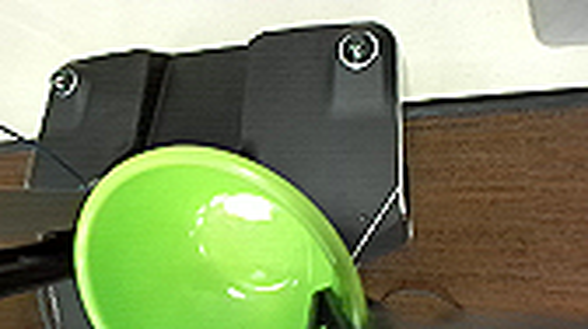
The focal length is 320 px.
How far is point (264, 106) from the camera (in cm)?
47.9
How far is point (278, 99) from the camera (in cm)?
47.5
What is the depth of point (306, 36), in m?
0.482
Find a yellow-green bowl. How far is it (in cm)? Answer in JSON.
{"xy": [211, 246], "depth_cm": 16.7}
